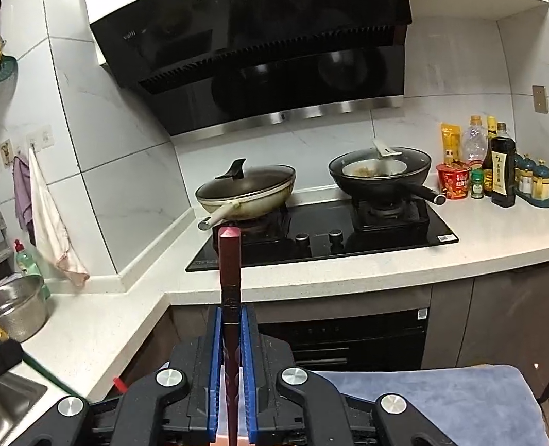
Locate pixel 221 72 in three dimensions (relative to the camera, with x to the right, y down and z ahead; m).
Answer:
(-0.159, -0.493, 0.950)

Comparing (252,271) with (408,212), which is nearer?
(252,271)

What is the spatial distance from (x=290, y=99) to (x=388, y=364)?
0.893 metres

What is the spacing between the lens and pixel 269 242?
94.9 cm

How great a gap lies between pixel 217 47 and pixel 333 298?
2.416 feet

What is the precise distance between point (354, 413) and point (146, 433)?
0.169 feet

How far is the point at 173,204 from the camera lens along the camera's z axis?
1.193m

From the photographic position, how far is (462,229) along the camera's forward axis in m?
0.790

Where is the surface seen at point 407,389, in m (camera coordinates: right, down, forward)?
(0.221, 0.260, 0.430)

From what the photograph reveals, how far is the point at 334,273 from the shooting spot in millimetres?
734

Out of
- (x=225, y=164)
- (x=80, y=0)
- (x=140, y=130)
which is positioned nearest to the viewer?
(x=80, y=0)

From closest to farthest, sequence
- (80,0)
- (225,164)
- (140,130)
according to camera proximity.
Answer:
(80,0) < (140,130) < (225,164)

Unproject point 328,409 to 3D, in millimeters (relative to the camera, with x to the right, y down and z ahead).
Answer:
(14, 43, 65)

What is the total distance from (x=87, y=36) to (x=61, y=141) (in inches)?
14.46

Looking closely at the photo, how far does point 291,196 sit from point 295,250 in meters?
0.409

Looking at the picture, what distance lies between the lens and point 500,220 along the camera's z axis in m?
0.791

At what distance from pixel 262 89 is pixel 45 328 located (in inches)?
39.58

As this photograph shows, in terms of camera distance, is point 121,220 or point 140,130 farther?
point 140,130

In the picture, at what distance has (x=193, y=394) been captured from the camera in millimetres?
71

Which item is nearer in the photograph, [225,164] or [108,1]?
[108,1]

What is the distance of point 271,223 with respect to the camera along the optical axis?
40.07 inches

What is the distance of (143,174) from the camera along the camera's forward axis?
3.301ft

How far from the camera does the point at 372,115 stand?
1.108 metres
